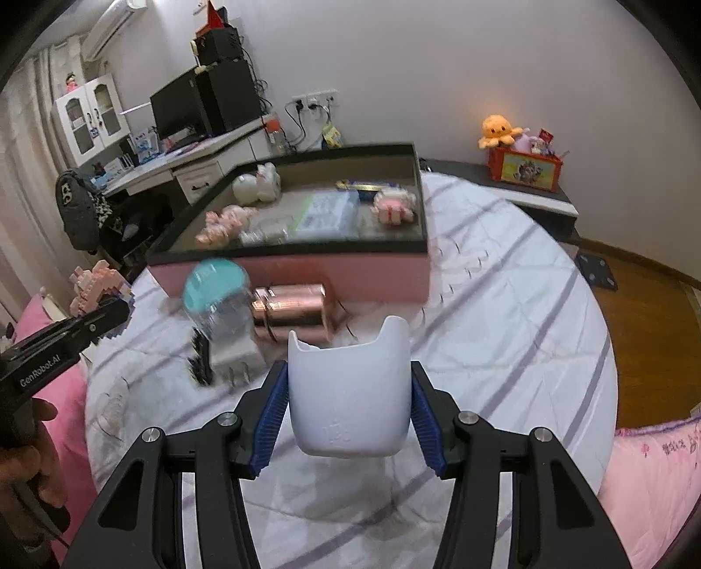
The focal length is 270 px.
what is distance between pixel (210,90) and pixel (450,231)
[cm] A rough figure will do.

About 126 cm apart.

I want to know how far pixel (446,326) is from pixel (282,505). [cm] A rough figure will do.

16 cm or so.

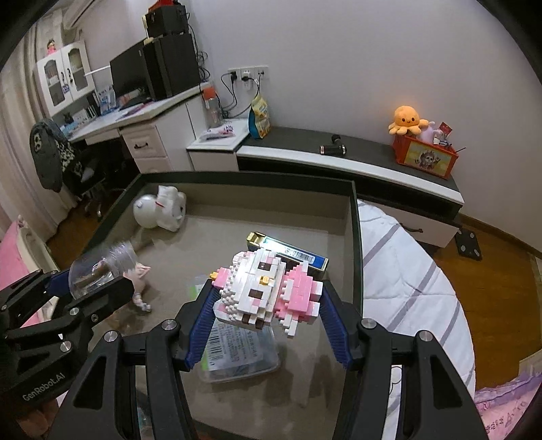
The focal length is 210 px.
what is distance between pixel (328,66) and pixel (212,278)
[cm] A rough figure will do.

About 114 cm apart.

I want to know how far pixel (236,194) is from pixel (132,267). [cm] A rough figure will do.

14 cm or so.

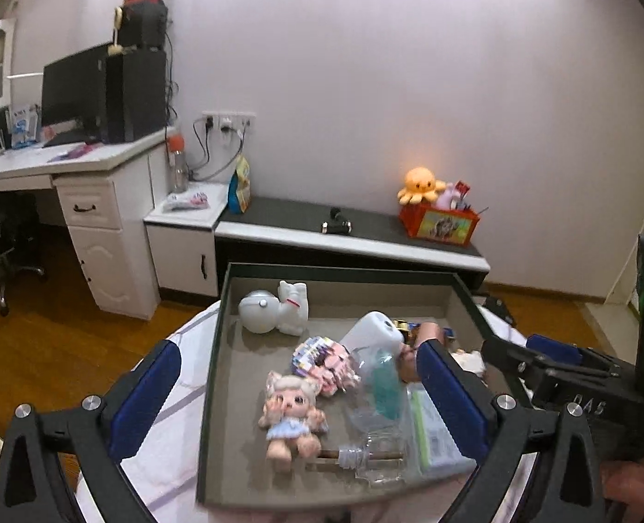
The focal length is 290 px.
what is distance between pixel (286,313) and pixel (315,157)
[cm] A rough figure will do.

About 107 cm apart.

I want to know how far pixel (89,212) is from pixel (232,267). [cm] A rough figure will do.

86 cm or so.

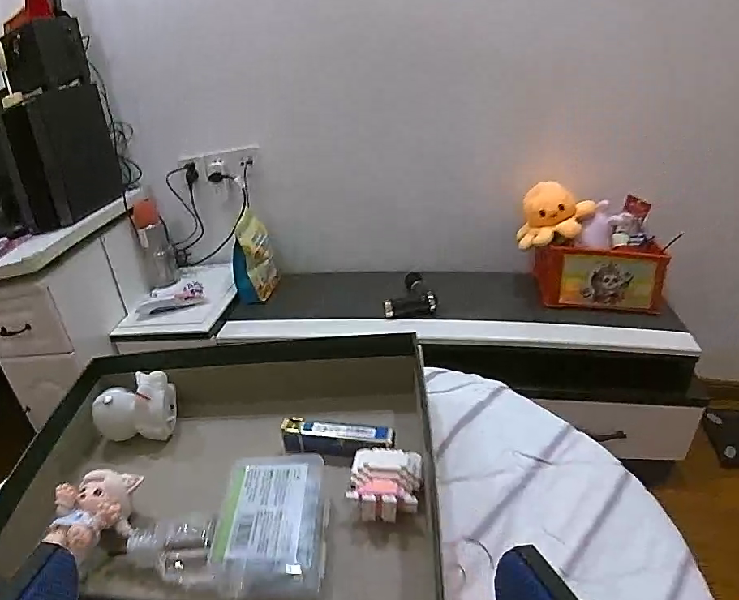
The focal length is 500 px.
what is distance between pixel (278,201) and pixel (225,566)
[cm] A rough figure will do.

About 124 cm apart.

I want to know how far pixel (435,152) is from pixel (264,65). [cm] A rough figure will do.

49 cm or so.

